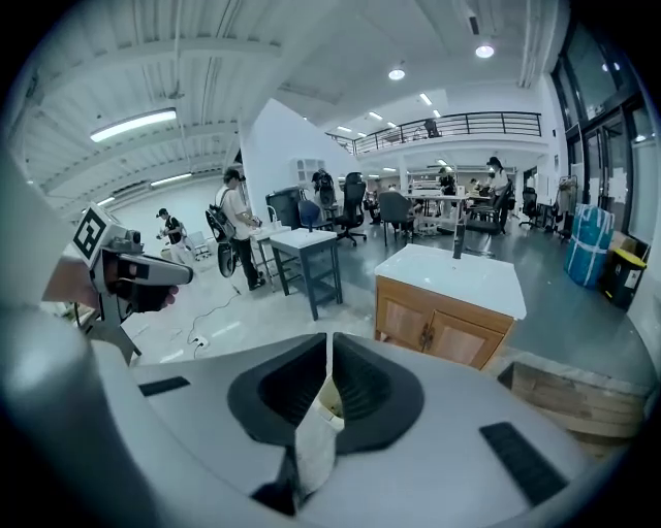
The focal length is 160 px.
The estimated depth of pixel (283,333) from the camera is 4.4 feet.
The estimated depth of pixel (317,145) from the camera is 11.9 feet.
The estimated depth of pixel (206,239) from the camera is 14.2 feet.
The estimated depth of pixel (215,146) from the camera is 9.2 feet.
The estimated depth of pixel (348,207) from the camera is 7.5 feet.
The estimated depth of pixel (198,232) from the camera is 13.4 feet.
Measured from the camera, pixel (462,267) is 1.9 feet away.
